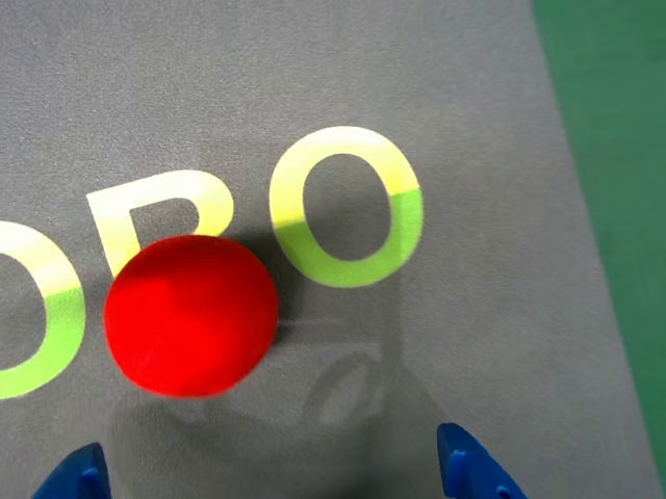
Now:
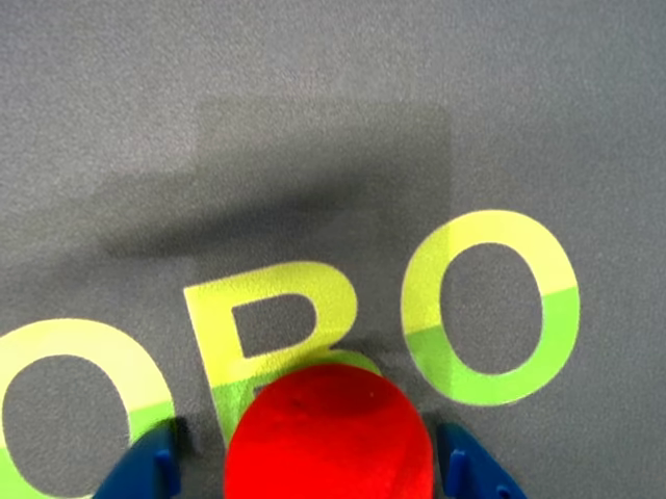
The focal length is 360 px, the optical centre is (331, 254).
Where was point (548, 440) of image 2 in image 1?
[404, 315]
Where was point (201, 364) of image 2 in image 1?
[104, 256]
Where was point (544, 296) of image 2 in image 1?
[392, 196]
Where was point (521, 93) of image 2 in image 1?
[363, 34]
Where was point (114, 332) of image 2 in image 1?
[30, 231]
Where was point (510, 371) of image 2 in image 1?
[366, 258]
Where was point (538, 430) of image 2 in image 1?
[394, 307]
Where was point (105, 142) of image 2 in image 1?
[24, 82]
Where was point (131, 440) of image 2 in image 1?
[47, 321]
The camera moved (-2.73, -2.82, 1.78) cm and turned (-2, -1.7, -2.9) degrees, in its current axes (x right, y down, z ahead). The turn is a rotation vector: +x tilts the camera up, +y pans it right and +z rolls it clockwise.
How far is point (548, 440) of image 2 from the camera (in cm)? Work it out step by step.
Same point in image 1: (404, 315)
Lens distortion: small
Without the rotation = (404, 315) rotated by (2, 1.7, 2.9) degrees = (412, 306)
Shift in x = 412 − 548 = -136 px
Pixels from centre = 412 − 331 = 81 px
Depth = (focal length × move right − pixels from centre × move ahead) / shift = (360 × (-2.73) − 81 × 1.78) / (-136) = (-982.8 − 144.18) / (-136) = -1126.98 / (-136) = 8.3 cm
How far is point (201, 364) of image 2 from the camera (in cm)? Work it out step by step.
Same point in image 1: (104, 256)
Lens distortion: small
Without the rotation = (104, 256) rotated by (2, 1.7, 2.9) degrees = (119, 232)
Shift in y = 232 − 364 = -132 px
Pixels from centre = 232 − 254 = -22 px
Depth = (focal length × move down − pixels from centre × move ahead) / shift = (360 × (-2.82) − (-22) × 1.78) / (-132) = (-1015.2 − (-39.16)) / (-132) = -976.04 / (-132) = 7.4 cm
